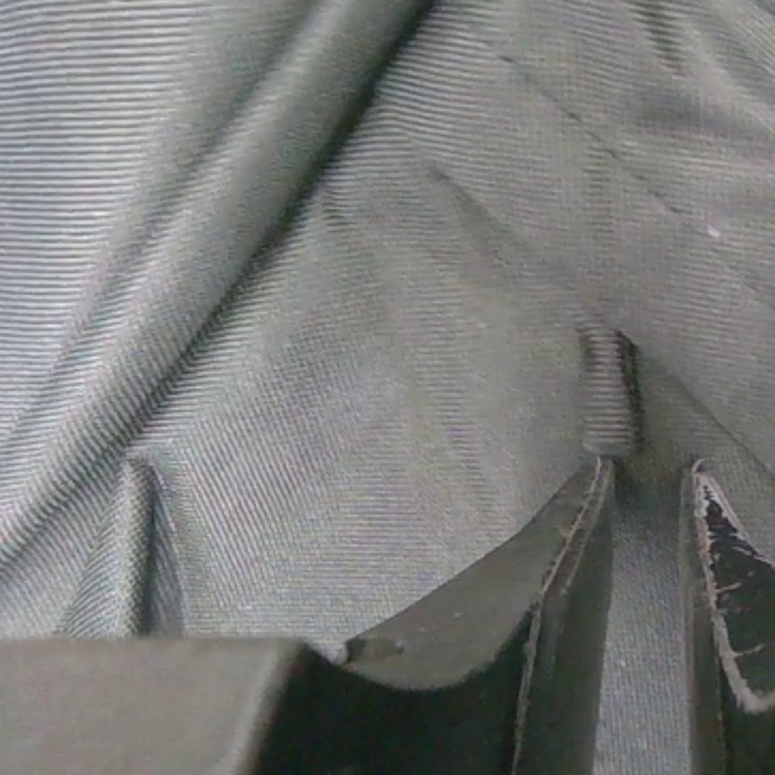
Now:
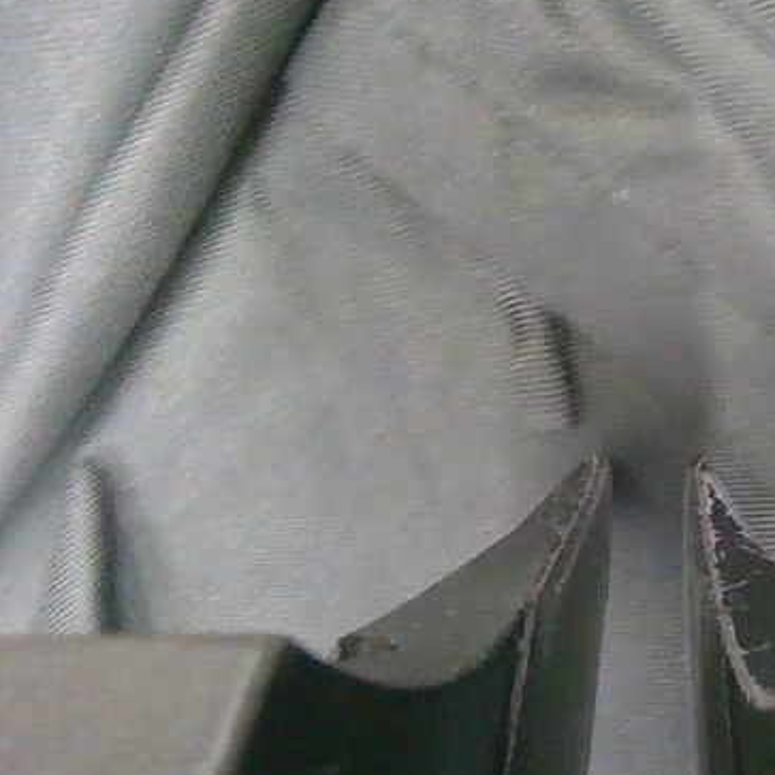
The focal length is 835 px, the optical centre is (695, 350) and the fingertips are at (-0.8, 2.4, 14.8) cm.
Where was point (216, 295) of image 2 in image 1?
[283, 302]
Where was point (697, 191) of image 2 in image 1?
out of view
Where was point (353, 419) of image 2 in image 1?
[410, 433]
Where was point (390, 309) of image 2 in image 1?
[460, 326]
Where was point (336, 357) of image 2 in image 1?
[399, 370]
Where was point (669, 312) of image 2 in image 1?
[748, 349]
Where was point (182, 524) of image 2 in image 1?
[225, 529]
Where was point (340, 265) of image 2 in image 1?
[413, 280]
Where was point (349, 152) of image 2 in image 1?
[435, 170]
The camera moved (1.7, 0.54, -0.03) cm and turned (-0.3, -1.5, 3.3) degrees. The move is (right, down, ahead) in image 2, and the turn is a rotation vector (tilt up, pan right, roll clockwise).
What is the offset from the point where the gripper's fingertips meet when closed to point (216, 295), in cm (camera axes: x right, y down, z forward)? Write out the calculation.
In image 1: (283, 302)
Lens distortion: small
With the camera's turn undone = (283, 302) rotated by (0.3, 1.5, -3.3) degrees = (308, 321)
Parallax in x = 308 - 216 = 92 px
Pixels from centre = 308 - 695 = -387 px
Depth = (focal length * move right - pixels from centre * move ahead) / parallax = (835 * 1.7 - (-387) * (-0.03)) / 92 = (1419.5 - 11.61) / 92 = 1407.89 / 92 = 15.3 cm
Right of the camera = (x - centre x) * depth / focal length = (216 - 695) * 15.3 / 835 = -8.8 cm
Down from the camera = (y - centre y) * depth / focal length = (295 - 350) * 15.3 / 835 = -1.0 cm
From the fingertips = (right, down, depth) - fingertips = (-8.8, -1.0, 15.3) - (-0.8, 2.4, 14.8) = (-8.0, -3.4, 0.5) cm
Would closing now pinch that exact spot? no
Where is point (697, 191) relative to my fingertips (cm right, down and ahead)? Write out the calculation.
In image 1: out of view, so can't triangulate
Depth: about 12.9 cm
Right of the camera = (x - centre x) * depth / focal length = (697 - 695) * 12.9 / 835 = 0.0 cm
Down from the camera = (y - centre y) * depth / focal length = (191 - 350) * 12.9 / 835 = -2.5 cm
From the fingertips = (right, down, depth) - fingertips = (0.0, -2.5, 12.9) - (-0.8, 2.4, 14.8) = (0.8, -4.9, -1.9) cm
Would closing now pinch that exact spot? no
